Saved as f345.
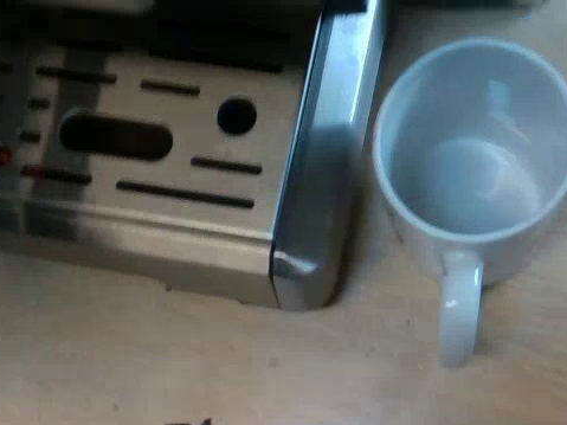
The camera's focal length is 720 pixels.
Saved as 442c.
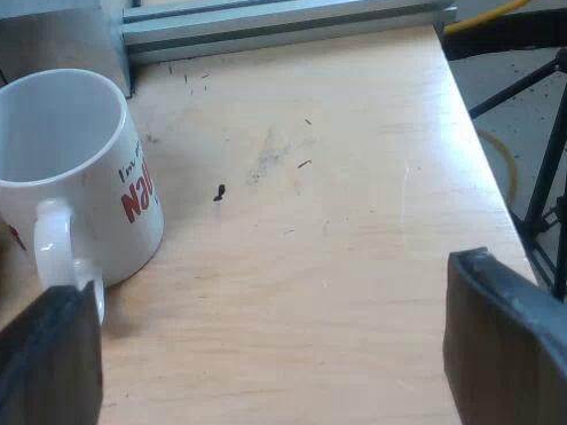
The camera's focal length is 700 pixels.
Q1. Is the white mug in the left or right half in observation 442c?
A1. left

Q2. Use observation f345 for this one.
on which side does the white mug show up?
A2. right

